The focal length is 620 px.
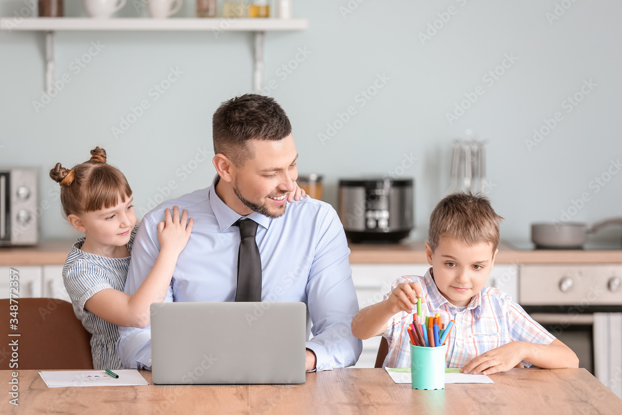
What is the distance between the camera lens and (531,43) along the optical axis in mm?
3021

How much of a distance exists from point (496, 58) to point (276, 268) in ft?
6.24

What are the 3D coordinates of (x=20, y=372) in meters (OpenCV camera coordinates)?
(-0.61, 0.35, 1.31)

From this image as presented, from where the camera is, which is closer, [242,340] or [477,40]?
[242,340]

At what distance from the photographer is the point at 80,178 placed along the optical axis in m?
1.66

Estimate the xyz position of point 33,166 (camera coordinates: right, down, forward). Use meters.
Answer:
(-1.33, -0.20, 2.97)

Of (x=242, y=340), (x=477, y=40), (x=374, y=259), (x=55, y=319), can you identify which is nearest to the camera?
(x=242, y=340)

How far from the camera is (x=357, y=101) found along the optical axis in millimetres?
3029

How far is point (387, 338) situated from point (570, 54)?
7.02ft

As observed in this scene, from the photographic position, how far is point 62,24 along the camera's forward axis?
2.75 m

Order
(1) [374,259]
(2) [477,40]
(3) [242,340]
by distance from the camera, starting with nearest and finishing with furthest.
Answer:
(3) [242,340] < (1) [374,259] < (2) [477,40]

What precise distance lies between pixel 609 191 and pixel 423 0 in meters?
1.31

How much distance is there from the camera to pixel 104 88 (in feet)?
9.77

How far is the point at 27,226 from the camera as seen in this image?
8.71 feet

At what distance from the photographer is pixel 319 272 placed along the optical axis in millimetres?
1661

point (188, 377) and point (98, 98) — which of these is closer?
point (188, 377)

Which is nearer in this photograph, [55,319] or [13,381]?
[13,381]

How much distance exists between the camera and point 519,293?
2.56 metres

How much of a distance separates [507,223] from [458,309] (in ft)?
5.66

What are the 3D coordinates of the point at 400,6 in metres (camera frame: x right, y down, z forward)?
(0.43, -0.97, 3.00)

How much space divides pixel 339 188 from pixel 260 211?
4.26 ft

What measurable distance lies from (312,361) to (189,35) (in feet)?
6.80

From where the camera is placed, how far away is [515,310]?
150 centimetres
